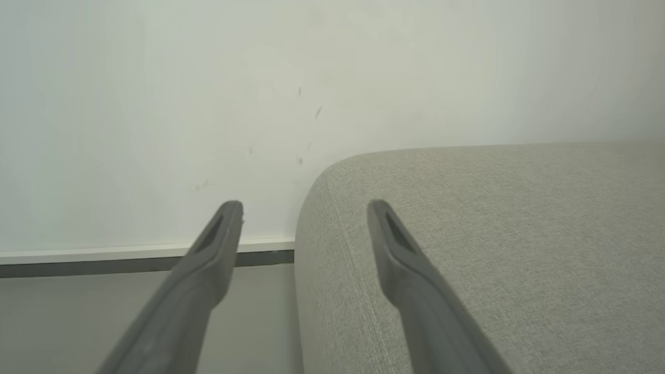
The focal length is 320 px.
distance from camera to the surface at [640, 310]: 0.198 metres
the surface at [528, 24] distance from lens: 0.519 metres
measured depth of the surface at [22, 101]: 0.453 metres
